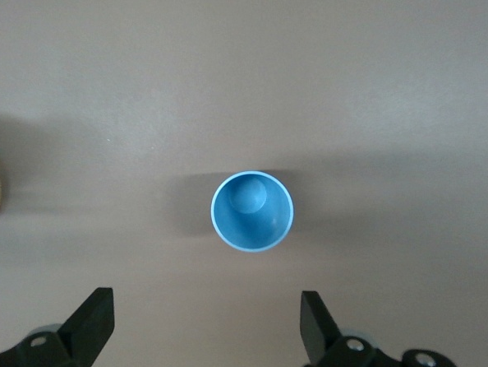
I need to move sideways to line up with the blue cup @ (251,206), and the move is 4 centimeters to the right.
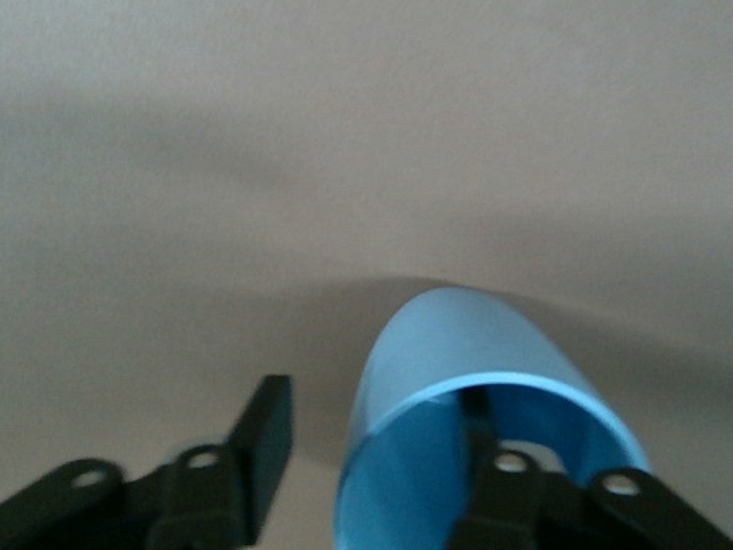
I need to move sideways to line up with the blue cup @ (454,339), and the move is 2 centimeters to the right.
